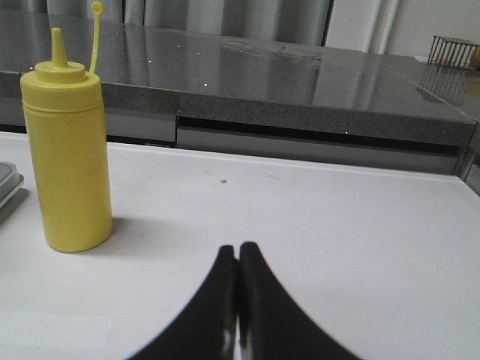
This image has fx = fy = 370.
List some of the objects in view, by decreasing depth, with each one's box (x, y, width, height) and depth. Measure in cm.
1. metal wire rack: [428, 35, 52, 34]; 98.5 cm
2. yellow squeeze bottle: [20, 2, 92, 250]; 28.9 cm

